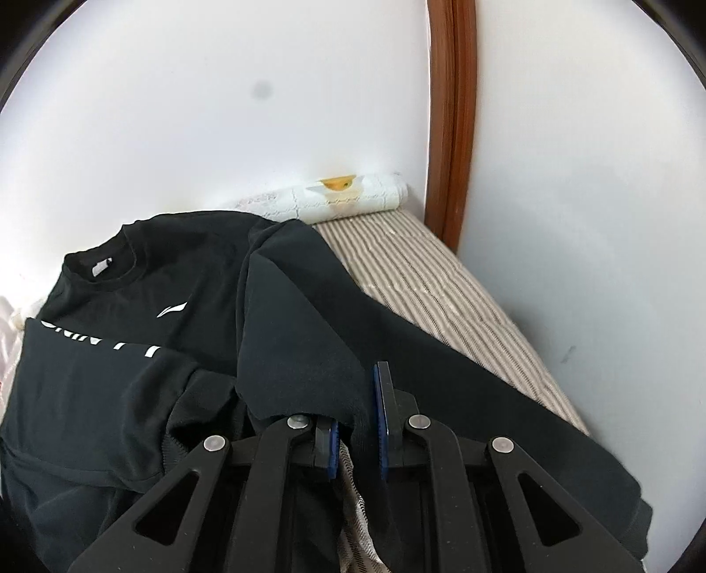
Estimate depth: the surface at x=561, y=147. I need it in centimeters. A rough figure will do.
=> ~21 cm
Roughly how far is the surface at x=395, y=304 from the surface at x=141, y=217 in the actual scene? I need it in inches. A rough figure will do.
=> ~16 in
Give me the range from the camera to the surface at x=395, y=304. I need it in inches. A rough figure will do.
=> ~10 in
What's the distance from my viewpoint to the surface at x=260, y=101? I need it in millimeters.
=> ~276 mm
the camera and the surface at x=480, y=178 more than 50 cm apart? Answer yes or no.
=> no
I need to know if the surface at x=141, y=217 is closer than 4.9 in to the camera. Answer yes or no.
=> no
